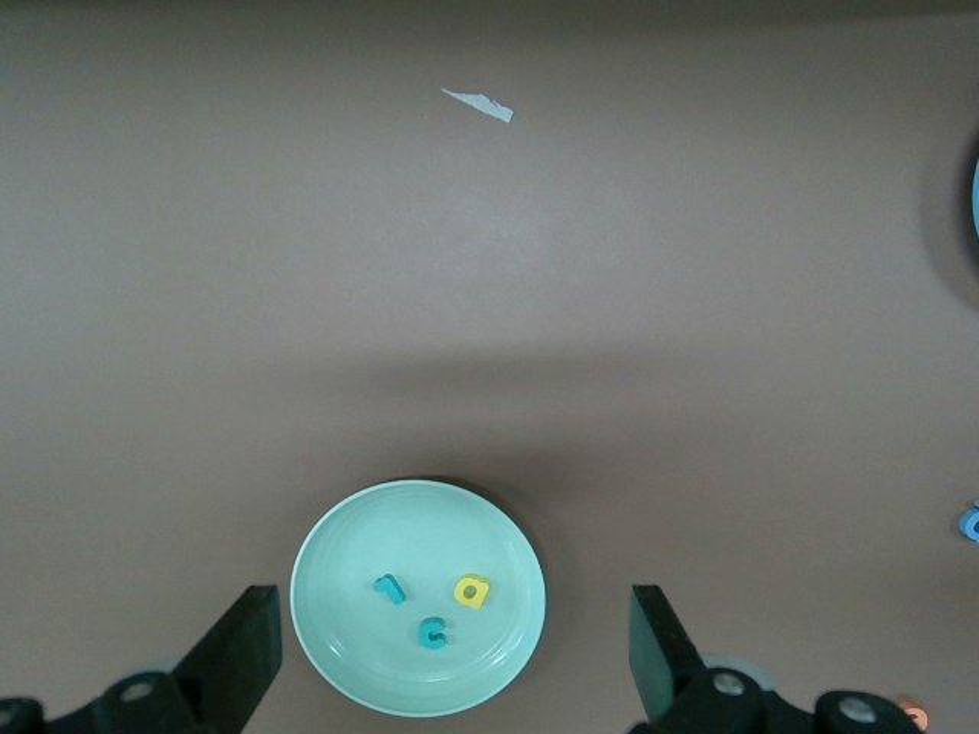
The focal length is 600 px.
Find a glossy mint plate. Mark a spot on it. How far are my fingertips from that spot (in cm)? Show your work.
Where the fingertips would meet: pixel (456, 597), depth ≈ 16.4 cm
Glossy mint plate: pixel (409, 649), depth ≈ 48.4 cm
Ahead = object depth - fingertip depth = 48.4 - 16.4 = 32.0 cm
Right of the fingertips ≈ -5.9 cm
Down from the fingertips ≈ 16.4 cm
Total distance = √(ahead² + right² + down²) = √(32.0² + (-5.9)² + 16.4²) = 36.4 cm
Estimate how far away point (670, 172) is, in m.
0.44
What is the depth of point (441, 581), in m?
0.48
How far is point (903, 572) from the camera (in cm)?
48.0
